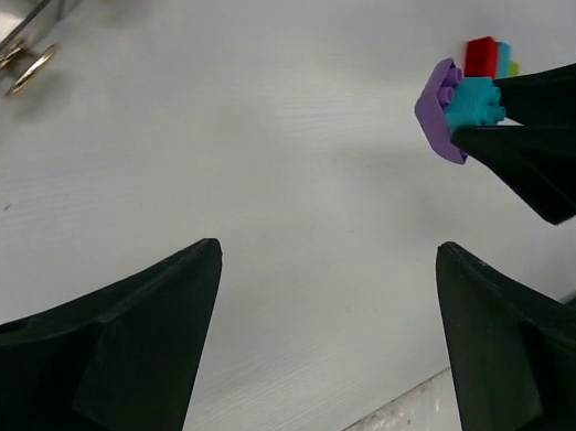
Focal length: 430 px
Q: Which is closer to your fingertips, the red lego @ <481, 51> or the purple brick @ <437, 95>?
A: The purple brick.
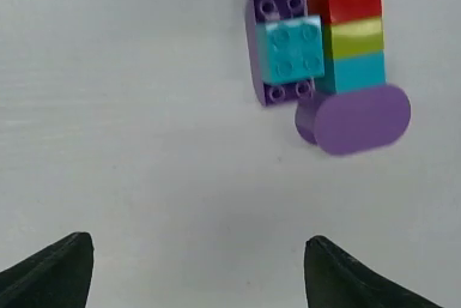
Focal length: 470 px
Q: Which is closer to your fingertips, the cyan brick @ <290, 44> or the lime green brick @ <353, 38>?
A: The cyan brick.
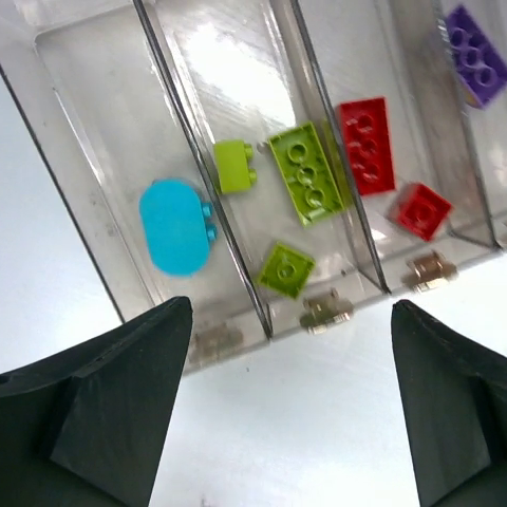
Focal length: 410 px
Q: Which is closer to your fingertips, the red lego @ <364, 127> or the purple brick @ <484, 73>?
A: The red lego.
